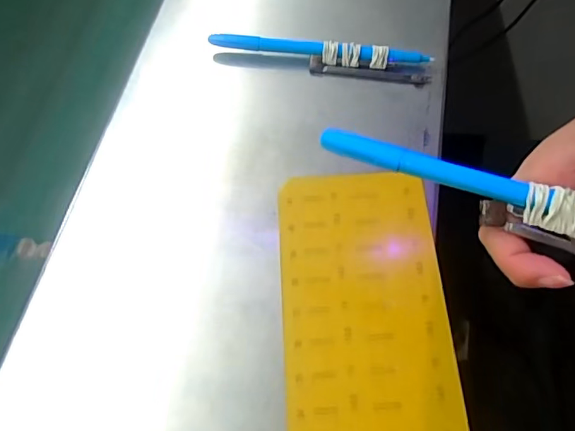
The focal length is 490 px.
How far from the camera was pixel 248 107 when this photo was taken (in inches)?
14.03

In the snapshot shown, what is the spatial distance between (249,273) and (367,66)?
17.6 centimetres

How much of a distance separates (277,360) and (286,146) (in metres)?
0.140

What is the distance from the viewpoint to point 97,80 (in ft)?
1.499

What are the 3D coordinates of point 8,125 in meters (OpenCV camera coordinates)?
(-0.242, -0.080, 0.441)

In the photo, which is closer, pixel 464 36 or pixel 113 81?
pixel 113 81

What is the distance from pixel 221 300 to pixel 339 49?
198mm

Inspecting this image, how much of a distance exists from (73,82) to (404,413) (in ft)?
1.271

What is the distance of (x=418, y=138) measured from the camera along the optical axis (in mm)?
340

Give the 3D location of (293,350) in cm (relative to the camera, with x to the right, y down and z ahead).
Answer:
(0.5, 7.6, 29.2)

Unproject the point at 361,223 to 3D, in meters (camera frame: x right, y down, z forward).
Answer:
(0.049, 0.004, 0.320)

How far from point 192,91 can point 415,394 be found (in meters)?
0.256

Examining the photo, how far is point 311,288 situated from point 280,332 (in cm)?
3.1

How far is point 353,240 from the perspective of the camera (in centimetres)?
31.6

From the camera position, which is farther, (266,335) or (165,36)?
(165,36)

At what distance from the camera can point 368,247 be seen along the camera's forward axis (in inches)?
12.32

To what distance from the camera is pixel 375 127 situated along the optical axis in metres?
0.348

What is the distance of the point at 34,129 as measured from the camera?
450mm

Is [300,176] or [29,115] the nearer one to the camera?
[300,176]

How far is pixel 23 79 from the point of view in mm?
441

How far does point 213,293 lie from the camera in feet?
0.994

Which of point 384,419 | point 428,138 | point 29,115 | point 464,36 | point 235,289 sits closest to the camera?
point 384,419

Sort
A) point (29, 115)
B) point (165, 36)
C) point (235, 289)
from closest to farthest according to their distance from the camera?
point (235, 289) < point (165, 36) < point (29, 115)
